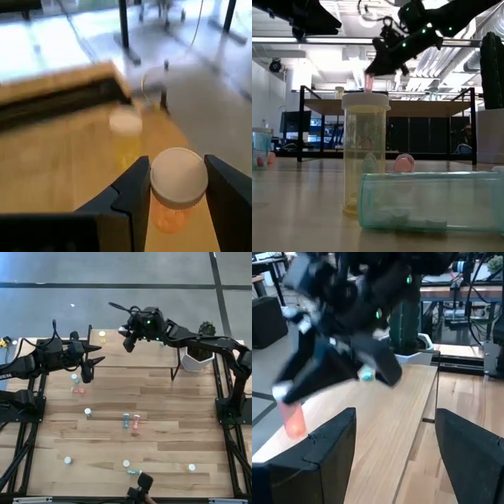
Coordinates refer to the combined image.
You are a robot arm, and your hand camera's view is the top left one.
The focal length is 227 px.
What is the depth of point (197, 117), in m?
1.788
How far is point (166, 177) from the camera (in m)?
0.094
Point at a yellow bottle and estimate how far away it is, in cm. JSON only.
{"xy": [126, 127], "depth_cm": 18.3}
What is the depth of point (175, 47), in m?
2.605
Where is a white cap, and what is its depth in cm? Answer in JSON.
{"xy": [175, 174], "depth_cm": 9.5}
